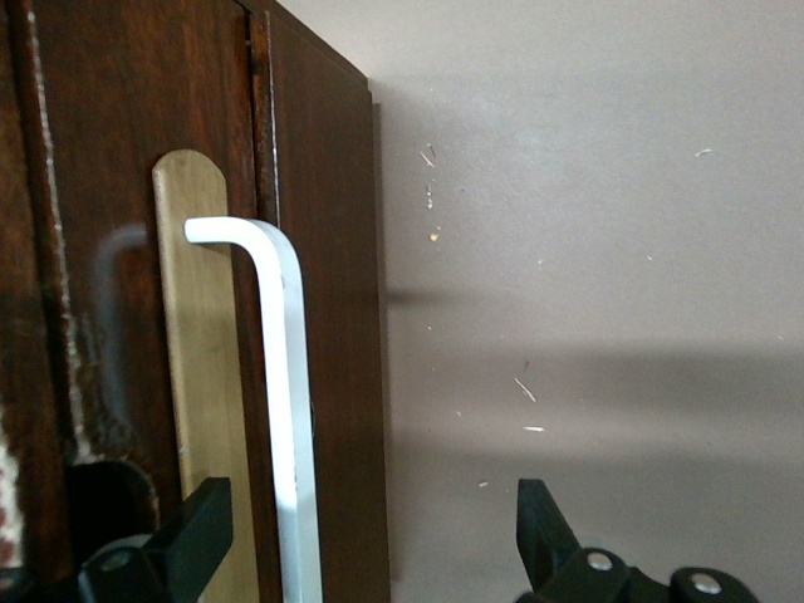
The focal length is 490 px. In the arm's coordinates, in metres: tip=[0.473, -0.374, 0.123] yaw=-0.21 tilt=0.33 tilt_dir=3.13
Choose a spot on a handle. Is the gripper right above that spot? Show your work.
Handle: at (264, 241)
Spot straight below the gripper: (459, 379)
Offset right in the image ≈ -0.023 m
Offset up in the image ≈ 0.084 m
Image right, in the arm's axes = (cos(yaw), sin(yaw)) = (cos(-0.21), sin(-0.21)) = (0.978, -0.208)
Image up, in the arm's axes = (-sin(yaw), cos(yaw)) = (0.208, 0.978)
Move = offset right * image right + offset up * image up = -0.023 * (0.978, -0.208) + 0.084 * (0.208, 0.978) = (-0.005, 0.087) m
Target = tip + move = (0.473, -0.374) + (-0.005, 0.087) = (0.468, -0.287) m
Length of the move = sqrt((-0.005)^2 + 0.087^2) = 0.087 m
Lined up (within 0.02 m)? 0.087 >= 0.02, so no
